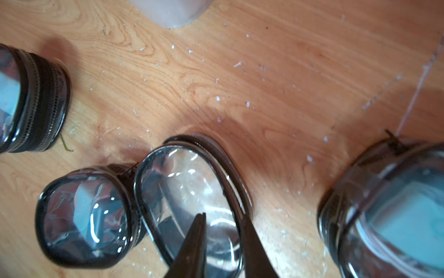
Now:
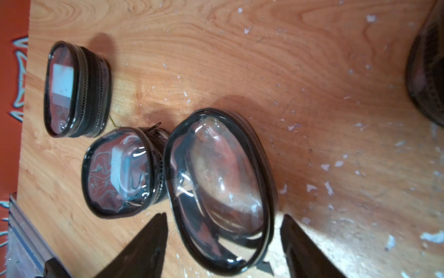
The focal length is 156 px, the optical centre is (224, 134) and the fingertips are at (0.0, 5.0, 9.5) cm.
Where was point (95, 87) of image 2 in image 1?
[47, 102]
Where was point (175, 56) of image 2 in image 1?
[148, 109]
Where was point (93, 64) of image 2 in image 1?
[48, 78]
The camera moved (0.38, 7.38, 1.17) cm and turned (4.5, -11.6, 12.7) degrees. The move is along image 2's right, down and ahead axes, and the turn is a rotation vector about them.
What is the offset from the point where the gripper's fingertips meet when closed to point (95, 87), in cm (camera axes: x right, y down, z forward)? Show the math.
In image 1: (47, 102)
Lens distortion: small
Corrected for the turn = (47, 102) rotated by (-4.5, 11.6, -12.7) degrees = (106, 148)
Shift in y = 148 − 87 = 61 px
Pixels from centre = 148 − 134 = 14 px
Depth = (focal length × move down − pixels from centre × move ahead) / shift = (156 × 7.38 − 14 × 1.17) / 61 = (1151.28 − 16.38) / 61 = 1134.9 / 61 = 18.6 cm
Right of the camera ≈ -15.5 cm
Down from the camera ≈ -5.2 cm
Offset = (right, down, depth) − fingertips = (-15.5, -5.2, 18.6) − (0.0, 5.0, 9.5) = (-15.5, -10.2, 9.1) cm
Between the fingers? no
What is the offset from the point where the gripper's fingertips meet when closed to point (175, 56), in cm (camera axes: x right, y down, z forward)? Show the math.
In image 1: (148, 109)
Lens distortion: small
Corrected for the turn = (148, 109) rotated by (-4.5, 11.6, -12.7) degrees = (182, 135)
Shift in y = 135 − 56 = 79 px
Pixels from centre = 135 − 134 = 1 px
Depth = (focal length × move down − pixels from centre × move ahead) / shift = (156 × 7.38 − 1 × 1.17) / 79 = (1151.28 − 1.17) / 79 = 1150.11 / 79 = 14.6 cm
Right of the camera ≈ -4.6 cm
Down from the camera ≈ -6.8 cm
Offset = (right, down, depth) − fingertips = (-4.6, -6.8, 14.6) − (0.0, 5.0, 9.5) = (-4.6, -11.8, 5.1) cm
Between the fingers? no
